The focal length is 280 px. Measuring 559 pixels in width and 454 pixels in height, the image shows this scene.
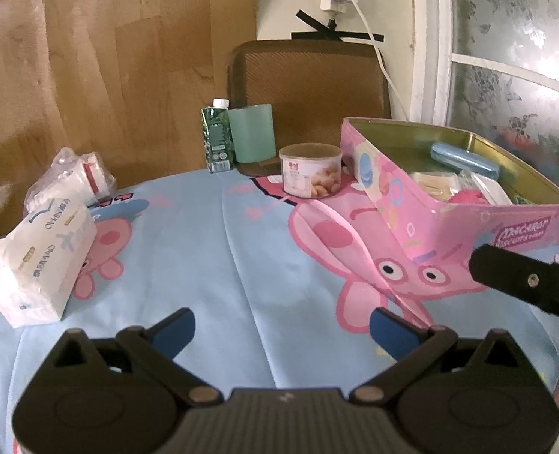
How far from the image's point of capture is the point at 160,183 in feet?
1.484

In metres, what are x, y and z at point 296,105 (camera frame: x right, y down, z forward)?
(0.032, -0.245, 0.527)

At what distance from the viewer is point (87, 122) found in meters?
0.420

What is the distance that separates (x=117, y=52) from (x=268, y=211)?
1.371ft

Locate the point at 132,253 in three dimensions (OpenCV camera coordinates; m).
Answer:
(-0.163, 0.028, 0.279)

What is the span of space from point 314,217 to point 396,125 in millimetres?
292

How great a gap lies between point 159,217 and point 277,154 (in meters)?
0.261

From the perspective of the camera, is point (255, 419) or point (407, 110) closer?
point (255, 419)

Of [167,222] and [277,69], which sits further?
[277,69]

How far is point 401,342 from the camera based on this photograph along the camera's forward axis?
10.3 centimetres

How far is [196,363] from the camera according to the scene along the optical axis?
170 mm

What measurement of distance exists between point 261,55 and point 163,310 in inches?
18.46

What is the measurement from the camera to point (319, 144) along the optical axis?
394 mm

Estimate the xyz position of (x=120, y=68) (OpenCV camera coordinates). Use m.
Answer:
(-0.291, -0.296, 0.393)

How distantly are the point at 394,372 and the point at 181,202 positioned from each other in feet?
1.194

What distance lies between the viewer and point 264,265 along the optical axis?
0.829 feet

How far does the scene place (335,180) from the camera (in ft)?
1.185

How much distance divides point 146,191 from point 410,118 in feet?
2.122

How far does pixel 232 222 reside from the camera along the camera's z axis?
32.1 cm

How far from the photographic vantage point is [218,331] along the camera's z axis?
19.3 cm

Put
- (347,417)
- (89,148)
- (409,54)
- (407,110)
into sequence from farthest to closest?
(407,110), (409,54), (89,148), (347,417)

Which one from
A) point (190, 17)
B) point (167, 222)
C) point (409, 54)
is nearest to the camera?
point (167, 222)

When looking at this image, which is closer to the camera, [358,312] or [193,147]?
[358,312]
